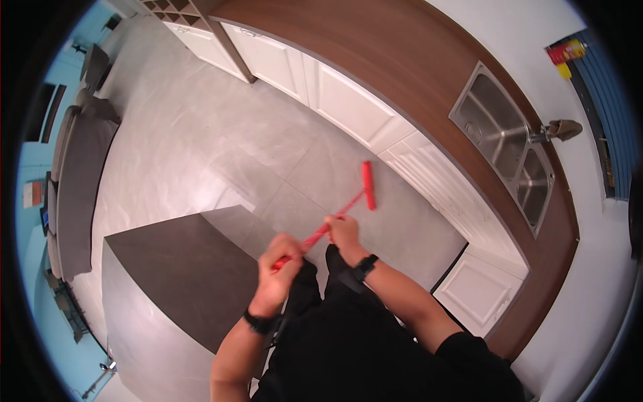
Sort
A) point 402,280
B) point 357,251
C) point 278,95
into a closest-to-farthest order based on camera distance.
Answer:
point 402,280, point 357,251, point 278,95

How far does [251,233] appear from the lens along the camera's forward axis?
54.55 inches

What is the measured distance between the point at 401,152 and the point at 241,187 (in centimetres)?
108.4

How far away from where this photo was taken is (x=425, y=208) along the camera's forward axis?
4.506ft

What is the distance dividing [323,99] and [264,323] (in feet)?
3.327

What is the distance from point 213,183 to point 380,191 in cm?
119.5

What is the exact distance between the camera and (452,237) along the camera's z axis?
1.438 metres

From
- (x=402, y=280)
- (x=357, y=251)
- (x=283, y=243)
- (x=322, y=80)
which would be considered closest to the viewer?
(x=283, y=243)

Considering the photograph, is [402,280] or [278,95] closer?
[402,280]

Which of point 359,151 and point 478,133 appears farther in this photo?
point 359,151

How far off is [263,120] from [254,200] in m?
0.582

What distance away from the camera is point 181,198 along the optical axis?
4.272 ft

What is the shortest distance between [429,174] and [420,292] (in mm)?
711

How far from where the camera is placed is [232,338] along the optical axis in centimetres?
30.0

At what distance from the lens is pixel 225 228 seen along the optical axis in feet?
4.342

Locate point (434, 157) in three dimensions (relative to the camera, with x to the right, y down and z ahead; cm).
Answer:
(41.4, -21.9, 72.4)

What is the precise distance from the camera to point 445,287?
4.318ft

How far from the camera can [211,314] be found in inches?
26.50

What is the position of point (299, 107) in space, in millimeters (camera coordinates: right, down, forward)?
(-209, -722, 1287)

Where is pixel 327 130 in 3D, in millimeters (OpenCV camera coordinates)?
(-15, -559, 1329)

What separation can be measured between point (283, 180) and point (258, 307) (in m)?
1.135

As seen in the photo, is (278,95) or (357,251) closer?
(357,251)

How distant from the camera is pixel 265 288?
318mm
